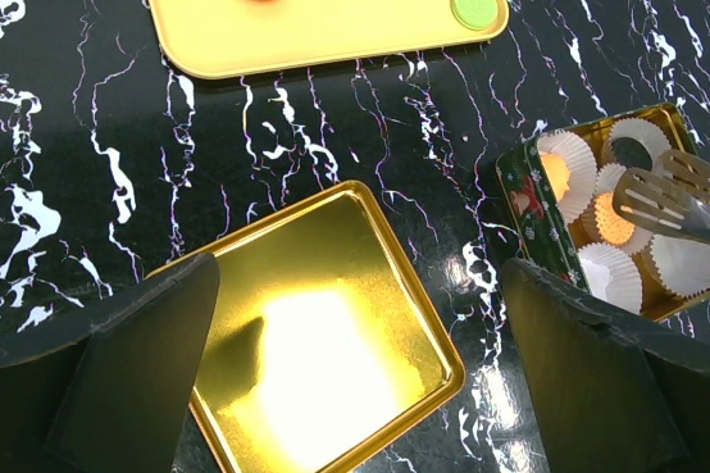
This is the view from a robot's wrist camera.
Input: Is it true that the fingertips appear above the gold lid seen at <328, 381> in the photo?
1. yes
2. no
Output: 1
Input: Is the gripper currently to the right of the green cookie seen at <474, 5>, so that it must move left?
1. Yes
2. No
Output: 2
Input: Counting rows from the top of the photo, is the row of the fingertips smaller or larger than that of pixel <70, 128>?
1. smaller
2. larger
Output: 2
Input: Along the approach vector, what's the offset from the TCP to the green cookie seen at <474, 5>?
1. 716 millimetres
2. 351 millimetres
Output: 2
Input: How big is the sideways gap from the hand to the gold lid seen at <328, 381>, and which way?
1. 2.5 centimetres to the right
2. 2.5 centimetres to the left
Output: 2
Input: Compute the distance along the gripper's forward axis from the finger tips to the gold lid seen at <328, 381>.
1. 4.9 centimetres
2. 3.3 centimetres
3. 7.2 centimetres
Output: 1
